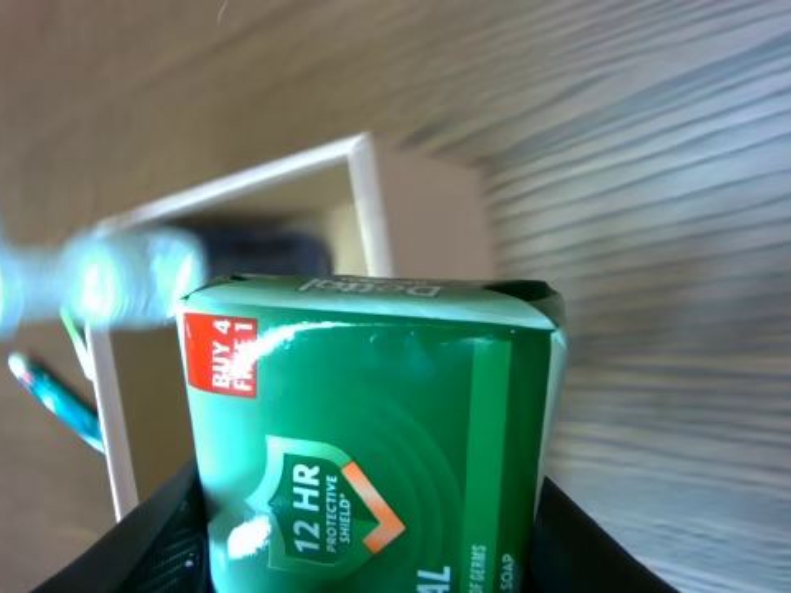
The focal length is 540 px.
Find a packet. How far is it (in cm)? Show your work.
Position in the image: (373, 384)
Edge pixels: (195, 434), (547, 434)
Span in pixels = 547 - 195 = 352 px
Actual span ≈ 5.0 cm
Depth = focal length × actual span / span in pixels = 540 × 5.0 / 352 = 7.7 cm
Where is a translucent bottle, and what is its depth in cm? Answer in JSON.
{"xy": [117, 277], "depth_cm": 22.0}
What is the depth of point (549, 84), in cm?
23.5
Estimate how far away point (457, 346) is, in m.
0.066
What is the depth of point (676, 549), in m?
0.224
